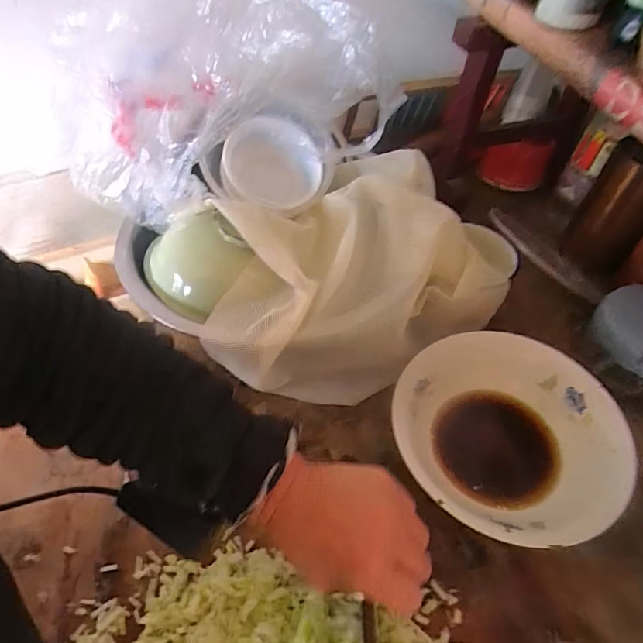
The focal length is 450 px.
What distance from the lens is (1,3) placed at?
20.28 inches

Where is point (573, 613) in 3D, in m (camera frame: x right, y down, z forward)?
(0.203, 0.236, 0.360)

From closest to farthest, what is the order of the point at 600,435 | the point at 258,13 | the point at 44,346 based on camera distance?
the point at 44,346 → the point at 600,435 → the point at 258,13

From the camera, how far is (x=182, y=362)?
29.4 cm

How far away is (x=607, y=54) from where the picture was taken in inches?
15.58

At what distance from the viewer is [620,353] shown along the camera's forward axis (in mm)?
450

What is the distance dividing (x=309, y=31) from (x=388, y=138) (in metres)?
0.30

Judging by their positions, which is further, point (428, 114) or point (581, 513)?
point (428, 114)

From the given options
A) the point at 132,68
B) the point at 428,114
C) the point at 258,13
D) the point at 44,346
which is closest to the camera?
the point at 44,346

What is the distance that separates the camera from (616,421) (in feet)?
1.29

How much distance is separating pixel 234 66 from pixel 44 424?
0.39 metres

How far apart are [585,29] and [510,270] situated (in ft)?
0.77

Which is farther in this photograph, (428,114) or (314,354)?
(428,114)

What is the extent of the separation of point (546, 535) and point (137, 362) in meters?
0.33

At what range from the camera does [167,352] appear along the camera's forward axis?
0.30 m

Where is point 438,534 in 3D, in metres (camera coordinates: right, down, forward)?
(0.102, 0.186, 0.390)

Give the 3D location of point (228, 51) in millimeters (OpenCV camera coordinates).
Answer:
(-96, -281, 465)

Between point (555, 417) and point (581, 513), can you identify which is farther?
point (555, 417)

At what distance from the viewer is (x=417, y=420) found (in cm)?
41.1

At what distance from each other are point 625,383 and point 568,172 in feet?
1.07

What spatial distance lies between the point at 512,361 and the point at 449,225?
151 millimetres

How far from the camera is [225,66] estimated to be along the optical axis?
0.47 m

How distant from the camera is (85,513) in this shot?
0.41 metres
